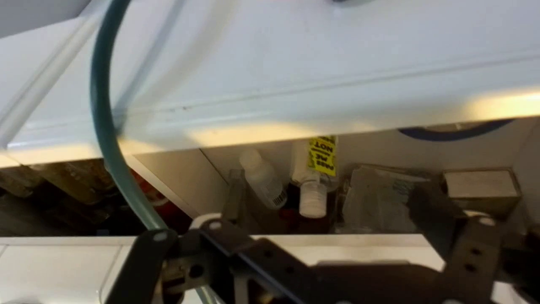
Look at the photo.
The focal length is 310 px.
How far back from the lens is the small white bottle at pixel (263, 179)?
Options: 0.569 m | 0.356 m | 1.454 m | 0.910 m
0.356 m
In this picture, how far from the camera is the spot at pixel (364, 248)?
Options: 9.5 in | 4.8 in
9.5 in
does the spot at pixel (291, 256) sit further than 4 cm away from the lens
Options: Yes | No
Yes
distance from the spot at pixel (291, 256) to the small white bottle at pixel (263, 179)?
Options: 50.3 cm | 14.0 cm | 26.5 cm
26.5 cm
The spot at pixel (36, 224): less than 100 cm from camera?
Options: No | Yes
Yes
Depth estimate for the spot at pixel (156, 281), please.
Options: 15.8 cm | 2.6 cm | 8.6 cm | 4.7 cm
8.6 cm
